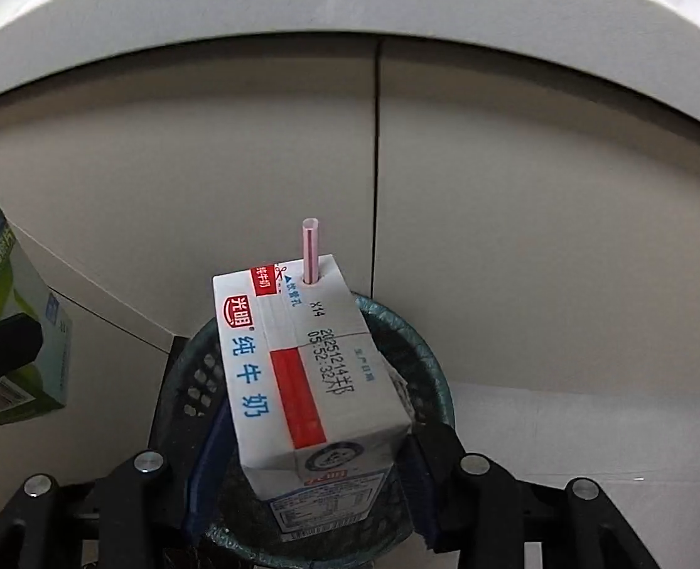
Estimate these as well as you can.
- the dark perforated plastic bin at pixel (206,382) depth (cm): 39
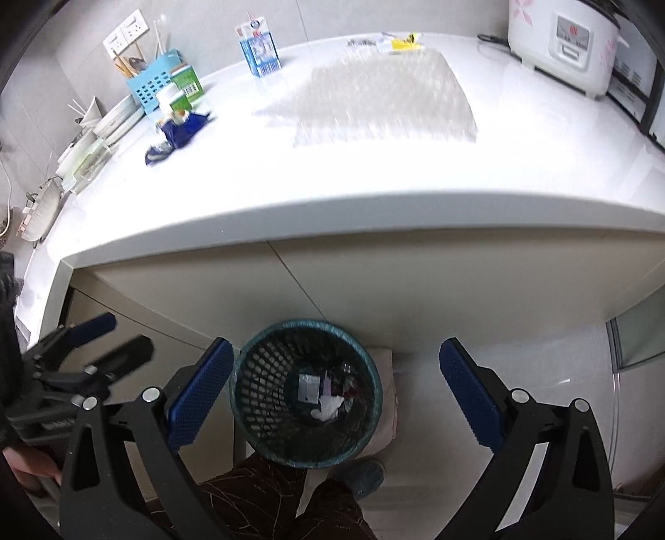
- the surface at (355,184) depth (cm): 16
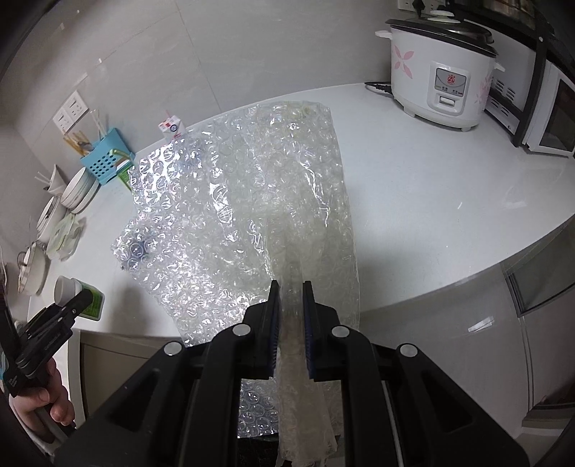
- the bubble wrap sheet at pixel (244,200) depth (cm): 17
